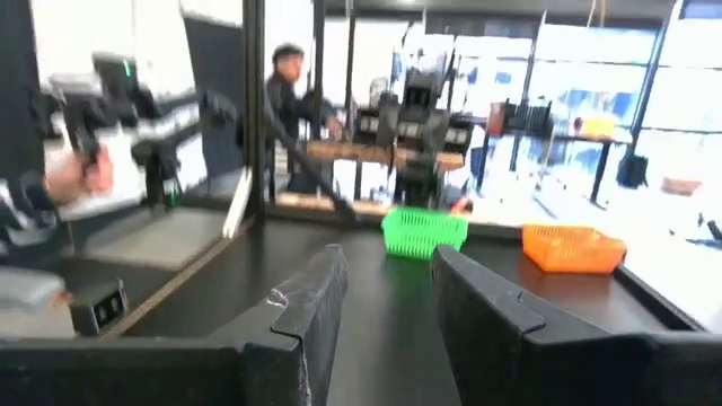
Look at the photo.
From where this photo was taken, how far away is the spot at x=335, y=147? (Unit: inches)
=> Depth: 74.1in.
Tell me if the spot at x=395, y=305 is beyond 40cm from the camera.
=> yes
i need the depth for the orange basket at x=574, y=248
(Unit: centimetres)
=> Estimated at 64.2cm.
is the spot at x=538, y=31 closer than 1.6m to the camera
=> no
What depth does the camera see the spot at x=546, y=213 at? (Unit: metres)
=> 3.223m or so.
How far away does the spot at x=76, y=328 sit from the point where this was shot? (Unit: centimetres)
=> It's 39.4cm away.
